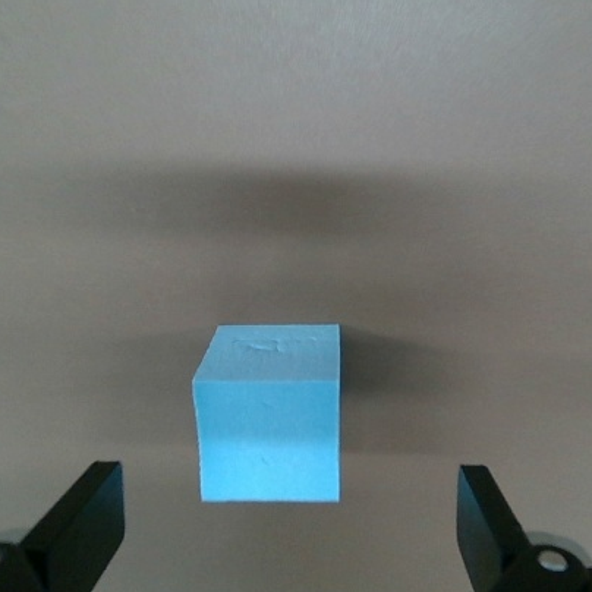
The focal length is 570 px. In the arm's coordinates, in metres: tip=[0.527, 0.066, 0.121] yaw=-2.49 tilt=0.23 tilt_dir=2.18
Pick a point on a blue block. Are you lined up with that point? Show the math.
Blue block: pixel (267, 380)
Spot straight below the gripper: (300, 393)
Error right in the picture ≈ -0.013 m
Error up in the picture ≈ 0.005 m
Picture right, in the arm's axes = (cos(yaw), sin(yaw)) = (cos(-2.49), sin(-2.49)) = (-0.795, -0.606)
Picture up, in the arm's axes = (-sin(yaw), cos(yaw)) = (0.606, -0.795)
Move = error right × picture right + error up × picture up = -0.013 × (-0.795, -0.606) + 0.005 × (0.606, -0.795) = (0.013, 0.004) m
Goal = tip + move = (0.527, 0.066) + (0.013, 0.004) = (0.540, 0.070) m
Length of the move = √(0.013² + 0.004²) = 0.014 m
Lined up (within 0.02 m)? 0.014 < 0.02, so yes
